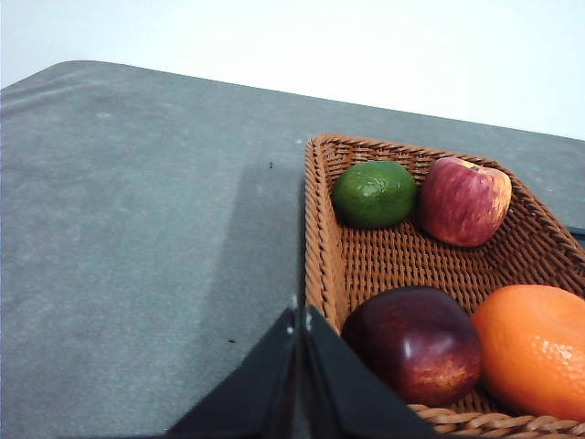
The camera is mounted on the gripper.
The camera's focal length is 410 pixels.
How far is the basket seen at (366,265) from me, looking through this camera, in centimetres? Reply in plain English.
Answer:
Roughly 32.4 cm from the viewpoint.
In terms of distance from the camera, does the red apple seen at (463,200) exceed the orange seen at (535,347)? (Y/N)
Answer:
Y
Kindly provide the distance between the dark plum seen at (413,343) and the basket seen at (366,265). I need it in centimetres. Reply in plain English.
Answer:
I'd say 13.4 cm.
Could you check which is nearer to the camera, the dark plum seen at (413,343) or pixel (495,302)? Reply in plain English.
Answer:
The dark plum seen at (413,343) is in front.
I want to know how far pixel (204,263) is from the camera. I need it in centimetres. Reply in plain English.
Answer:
Close to 31.3 cm.
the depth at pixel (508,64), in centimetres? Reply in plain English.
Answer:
It's roughly 67.5 cm from the lens.
